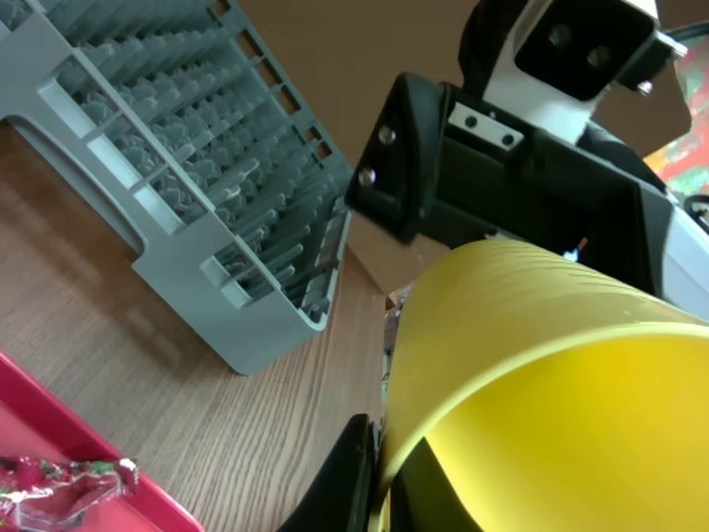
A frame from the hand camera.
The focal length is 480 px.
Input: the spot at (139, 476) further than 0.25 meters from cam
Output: Yes.
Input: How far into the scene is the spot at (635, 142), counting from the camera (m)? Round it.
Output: Approximately 0.84 meters.
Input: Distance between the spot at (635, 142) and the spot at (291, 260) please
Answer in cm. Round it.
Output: Approximately 67 centimeters.
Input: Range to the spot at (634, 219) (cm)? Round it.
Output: Approximately 20 centimeters.
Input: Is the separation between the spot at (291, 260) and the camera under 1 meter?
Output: Yes.
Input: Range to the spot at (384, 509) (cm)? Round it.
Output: Approximately 8 centimeters.
